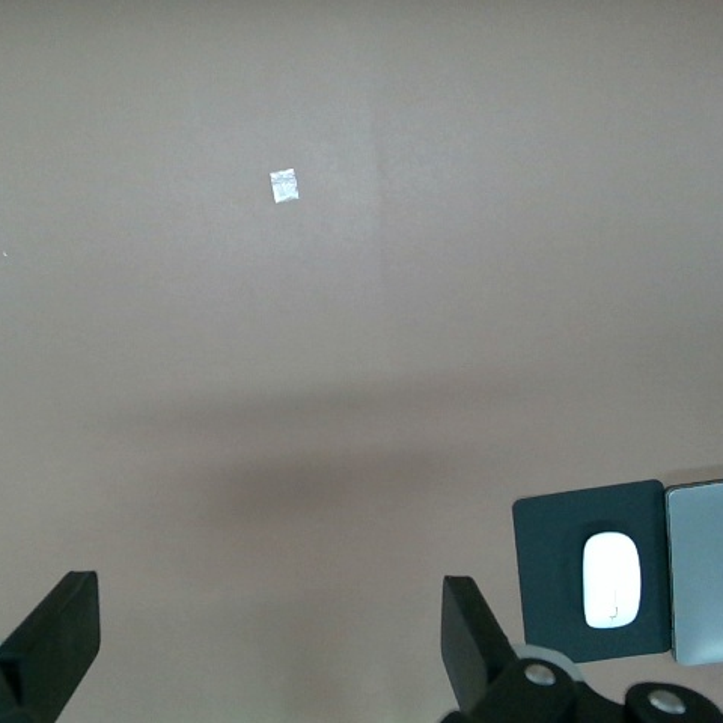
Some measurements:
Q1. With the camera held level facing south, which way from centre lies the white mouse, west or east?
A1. west

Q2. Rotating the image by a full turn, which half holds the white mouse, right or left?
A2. right

